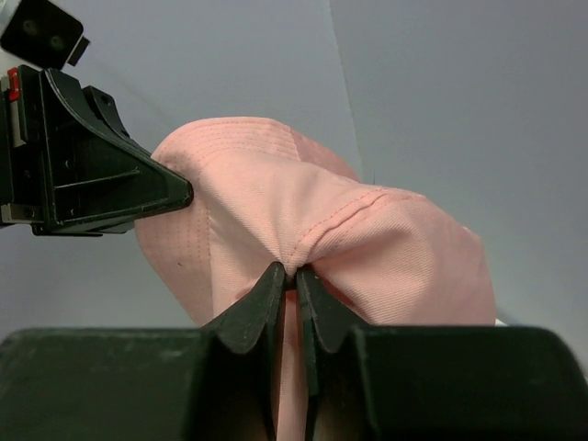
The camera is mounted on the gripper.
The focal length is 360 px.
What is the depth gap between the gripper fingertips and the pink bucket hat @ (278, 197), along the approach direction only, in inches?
Approximately 0.8 in.
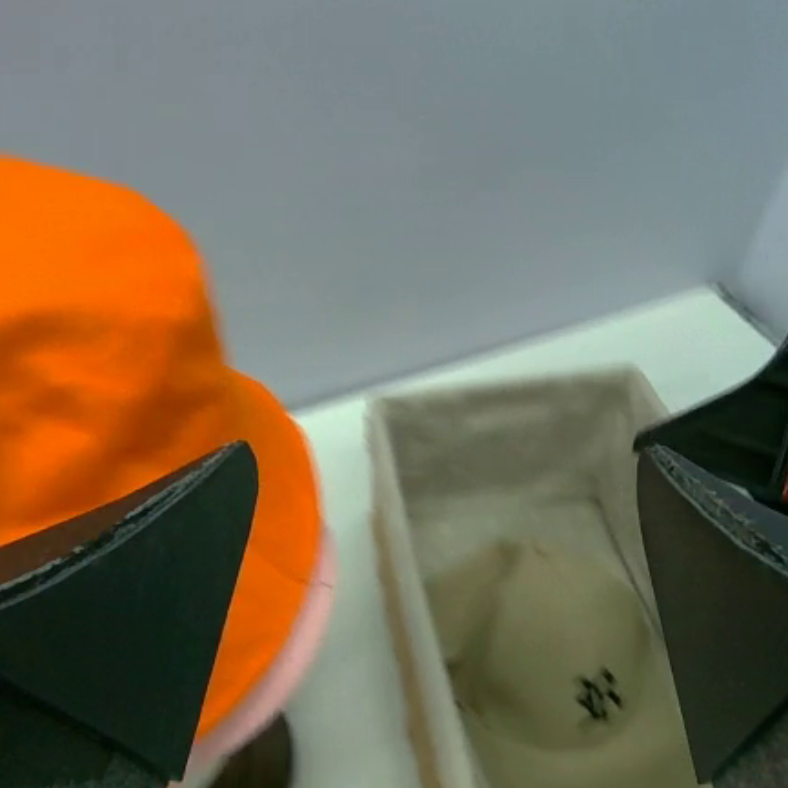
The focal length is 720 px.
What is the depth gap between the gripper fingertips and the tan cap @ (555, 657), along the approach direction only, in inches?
Approximately 3.7 in.
